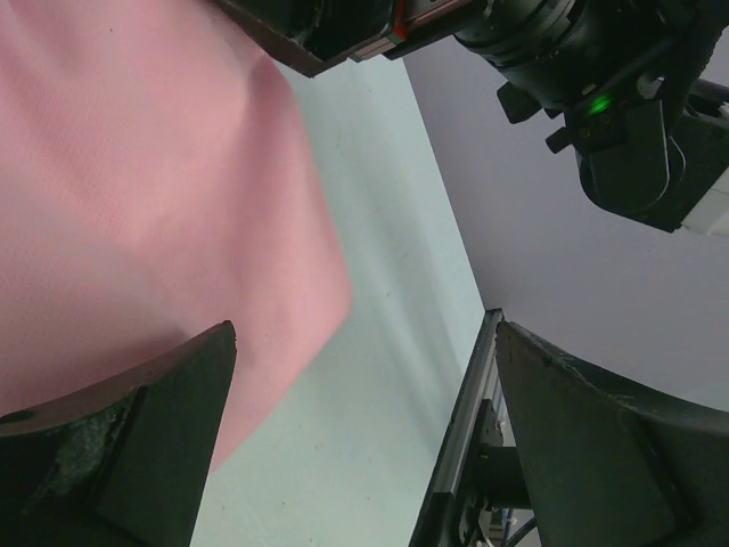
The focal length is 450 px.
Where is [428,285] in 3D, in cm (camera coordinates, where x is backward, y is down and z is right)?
(-48.4, 1.3, 6.8)

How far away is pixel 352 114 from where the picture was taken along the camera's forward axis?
39.7 cm

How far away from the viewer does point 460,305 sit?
0.568 m

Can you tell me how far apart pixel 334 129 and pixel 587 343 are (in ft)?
1.823

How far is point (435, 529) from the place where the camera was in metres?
0.386

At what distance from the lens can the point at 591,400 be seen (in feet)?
0.276

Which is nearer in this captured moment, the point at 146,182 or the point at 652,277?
the point at 146,182

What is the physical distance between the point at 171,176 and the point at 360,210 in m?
0.208

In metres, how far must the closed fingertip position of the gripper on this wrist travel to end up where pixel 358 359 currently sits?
0.184

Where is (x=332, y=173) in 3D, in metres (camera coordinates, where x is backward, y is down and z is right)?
(-0.344, -0.076, -0.026)

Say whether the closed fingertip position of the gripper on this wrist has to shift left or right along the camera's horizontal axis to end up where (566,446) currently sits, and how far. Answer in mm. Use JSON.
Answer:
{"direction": "right", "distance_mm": 45}

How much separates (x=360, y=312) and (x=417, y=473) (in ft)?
0.496

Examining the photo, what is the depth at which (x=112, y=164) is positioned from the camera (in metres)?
0.158

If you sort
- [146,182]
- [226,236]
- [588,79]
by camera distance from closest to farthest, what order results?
[146,182], [226,236], [588,79]

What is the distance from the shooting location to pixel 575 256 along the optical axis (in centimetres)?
64.9

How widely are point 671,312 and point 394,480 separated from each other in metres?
0.519

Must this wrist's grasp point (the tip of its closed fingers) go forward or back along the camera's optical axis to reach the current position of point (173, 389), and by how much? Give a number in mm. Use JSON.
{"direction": "back", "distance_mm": 48}

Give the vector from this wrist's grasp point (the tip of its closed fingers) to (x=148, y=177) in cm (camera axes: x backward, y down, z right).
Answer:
(-2.1, -5.4, -8.2)

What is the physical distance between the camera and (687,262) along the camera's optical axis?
23.49 inches

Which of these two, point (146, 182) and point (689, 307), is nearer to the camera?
point (146, 182)

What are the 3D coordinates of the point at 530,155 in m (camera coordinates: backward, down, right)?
(-0.612, -0.162, 0.227)

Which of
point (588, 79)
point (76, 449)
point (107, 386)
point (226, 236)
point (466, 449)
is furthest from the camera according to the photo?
point (466, 449)

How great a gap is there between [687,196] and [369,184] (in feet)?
0.793

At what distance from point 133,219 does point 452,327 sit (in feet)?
1.367

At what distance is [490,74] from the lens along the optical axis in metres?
0.588

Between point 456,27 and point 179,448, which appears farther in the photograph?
point 456,27

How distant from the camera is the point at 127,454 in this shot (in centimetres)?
8.2
